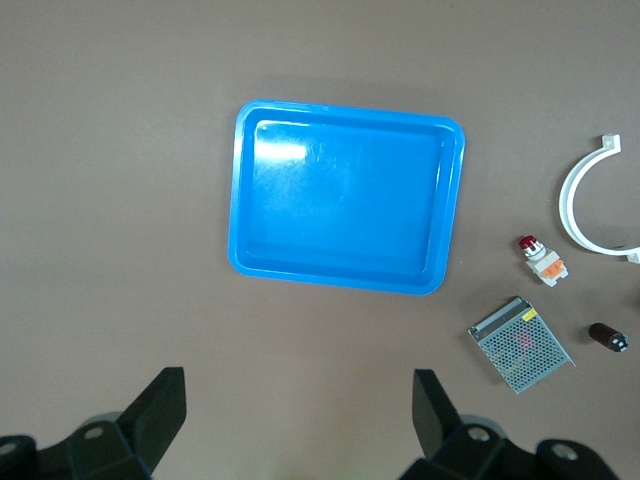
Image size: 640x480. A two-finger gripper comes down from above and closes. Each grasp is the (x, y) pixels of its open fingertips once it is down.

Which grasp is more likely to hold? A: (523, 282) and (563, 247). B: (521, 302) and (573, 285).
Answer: A

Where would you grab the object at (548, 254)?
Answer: [[522, 271], [554, 246]]

